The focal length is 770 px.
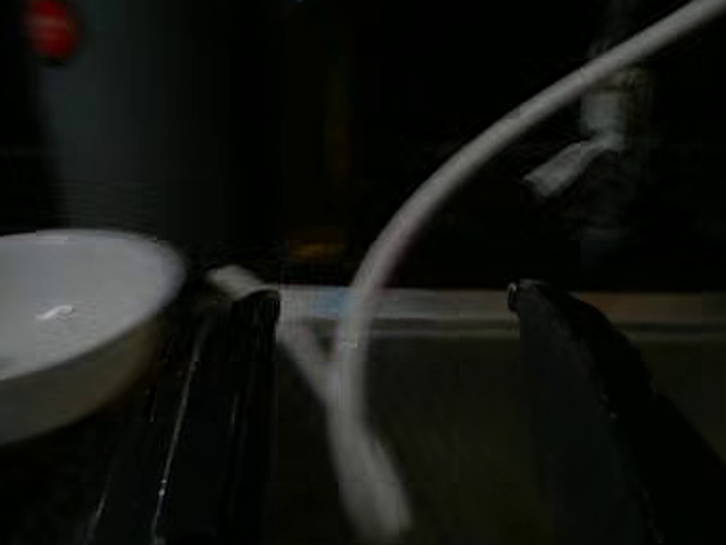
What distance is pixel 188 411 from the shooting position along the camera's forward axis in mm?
76

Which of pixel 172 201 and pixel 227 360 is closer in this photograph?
pixel 227 360

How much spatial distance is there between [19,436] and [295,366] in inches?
7.68

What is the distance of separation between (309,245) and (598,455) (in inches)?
18.61

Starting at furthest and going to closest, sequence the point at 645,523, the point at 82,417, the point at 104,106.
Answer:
the point at 104,106
the point at 82,417
the point at 645,523

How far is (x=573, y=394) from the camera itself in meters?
0.089

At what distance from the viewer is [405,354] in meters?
0.504

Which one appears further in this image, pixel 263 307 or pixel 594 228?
pixel 594 228

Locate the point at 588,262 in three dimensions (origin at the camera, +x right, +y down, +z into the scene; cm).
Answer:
(15.0, -0.8, 52.7)

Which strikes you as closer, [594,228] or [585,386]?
[585,386]

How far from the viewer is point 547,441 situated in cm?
9.7

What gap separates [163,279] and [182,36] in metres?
0.160

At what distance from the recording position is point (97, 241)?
17.04 inches

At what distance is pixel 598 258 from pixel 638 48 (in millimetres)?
184

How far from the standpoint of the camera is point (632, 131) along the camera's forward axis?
1.508 ft

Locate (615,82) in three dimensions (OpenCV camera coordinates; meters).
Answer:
(0.149, -0.113, 0.457)

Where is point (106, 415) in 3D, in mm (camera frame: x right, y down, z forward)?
(-129, 71, 397)

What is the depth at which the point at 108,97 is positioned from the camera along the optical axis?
455 millimetres

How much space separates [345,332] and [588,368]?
0.274 m

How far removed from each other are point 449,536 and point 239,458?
0.513m

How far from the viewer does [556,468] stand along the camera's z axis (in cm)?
9.2

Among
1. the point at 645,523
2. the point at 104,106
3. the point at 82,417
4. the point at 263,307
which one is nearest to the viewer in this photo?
the point at 645,523

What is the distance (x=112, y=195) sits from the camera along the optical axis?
487mm
